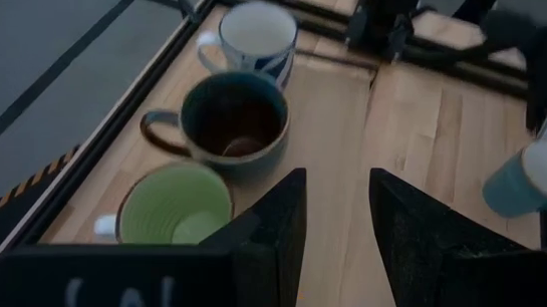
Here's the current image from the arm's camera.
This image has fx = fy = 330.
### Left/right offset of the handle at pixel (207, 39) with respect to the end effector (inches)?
left 5 in

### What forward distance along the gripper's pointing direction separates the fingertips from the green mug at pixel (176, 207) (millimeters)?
147 mm

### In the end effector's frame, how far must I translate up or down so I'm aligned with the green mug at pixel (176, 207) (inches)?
down 4 in

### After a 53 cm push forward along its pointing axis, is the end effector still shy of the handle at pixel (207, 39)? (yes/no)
no

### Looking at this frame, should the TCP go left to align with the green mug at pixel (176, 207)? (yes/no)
yes

